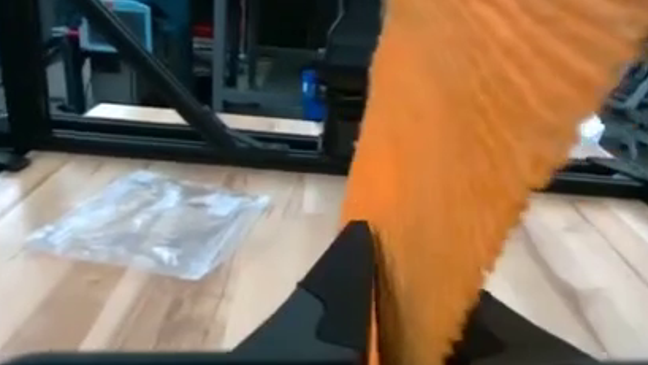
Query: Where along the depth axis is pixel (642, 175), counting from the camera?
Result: 24.5 inches
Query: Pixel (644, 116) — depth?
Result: 124.3 inches
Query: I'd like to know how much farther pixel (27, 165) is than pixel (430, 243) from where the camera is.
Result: 18.3 inches
